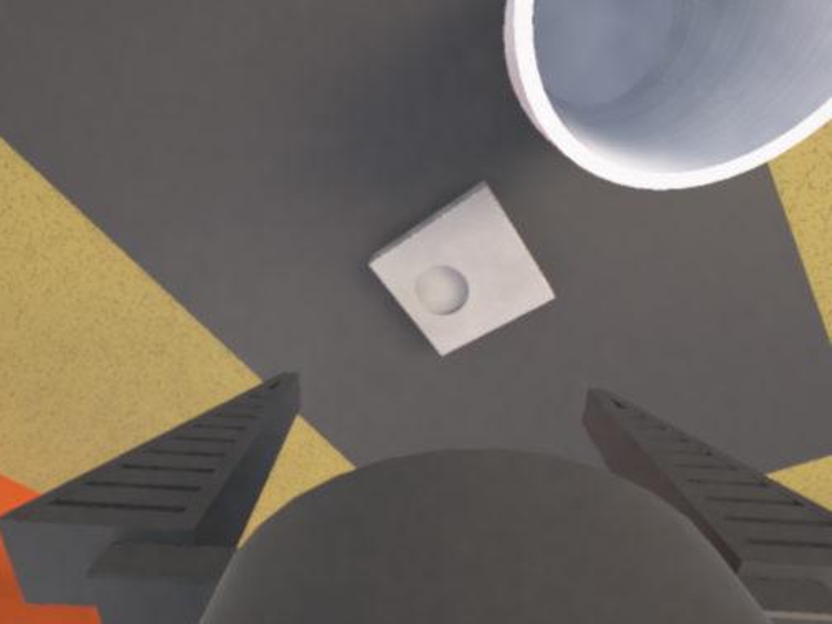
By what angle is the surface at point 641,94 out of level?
72°
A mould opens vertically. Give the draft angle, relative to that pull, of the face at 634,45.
90°
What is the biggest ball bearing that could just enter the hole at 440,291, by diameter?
2.7 cm
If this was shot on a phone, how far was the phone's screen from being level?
30°
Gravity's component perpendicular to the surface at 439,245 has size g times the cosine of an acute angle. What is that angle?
0°
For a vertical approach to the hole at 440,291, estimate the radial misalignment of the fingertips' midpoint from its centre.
1.1 cm
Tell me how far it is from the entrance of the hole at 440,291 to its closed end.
0.5 cm
